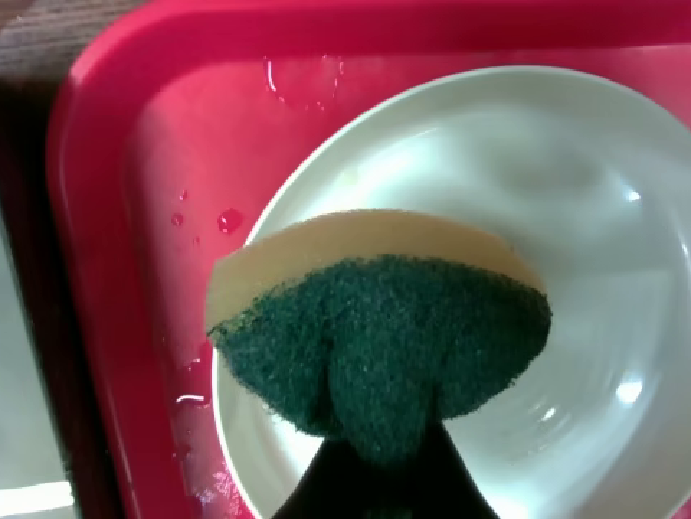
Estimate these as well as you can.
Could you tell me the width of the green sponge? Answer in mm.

39 millimetres

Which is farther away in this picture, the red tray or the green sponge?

the red tray

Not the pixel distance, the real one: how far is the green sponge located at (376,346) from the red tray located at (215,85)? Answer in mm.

105 millimetres

